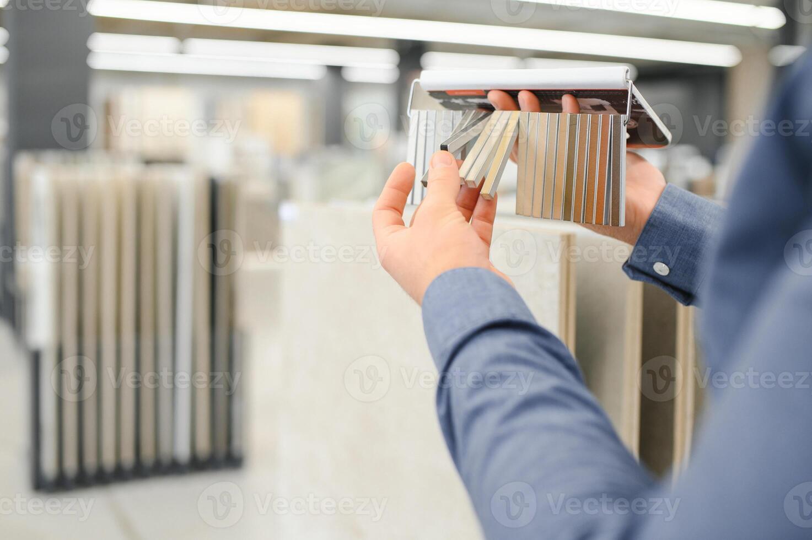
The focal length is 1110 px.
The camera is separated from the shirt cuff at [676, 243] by 1070 millimetres.
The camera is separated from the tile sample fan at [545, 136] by 1047 millimetres.
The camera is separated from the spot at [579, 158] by 1042 millimetres.
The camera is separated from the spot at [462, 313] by 785 millimetres.
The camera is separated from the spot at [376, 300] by 1553 millimetres.
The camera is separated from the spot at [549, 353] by 776 millimetres.
